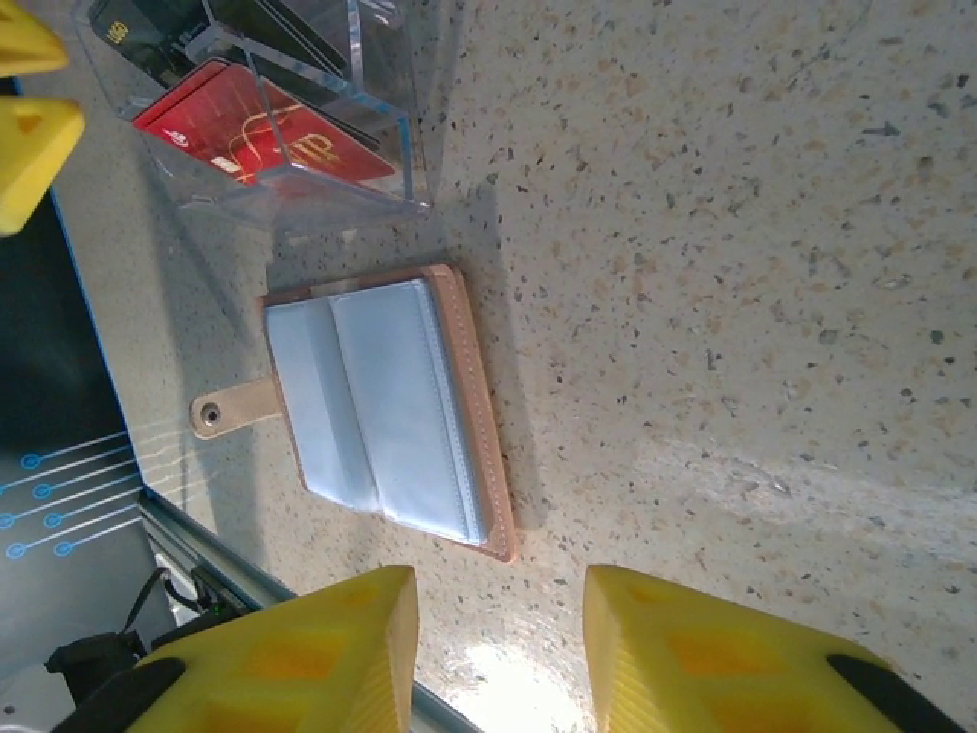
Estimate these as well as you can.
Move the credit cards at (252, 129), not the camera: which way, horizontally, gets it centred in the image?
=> right
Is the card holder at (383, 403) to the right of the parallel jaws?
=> no
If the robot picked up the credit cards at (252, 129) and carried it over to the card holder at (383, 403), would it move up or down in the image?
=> down
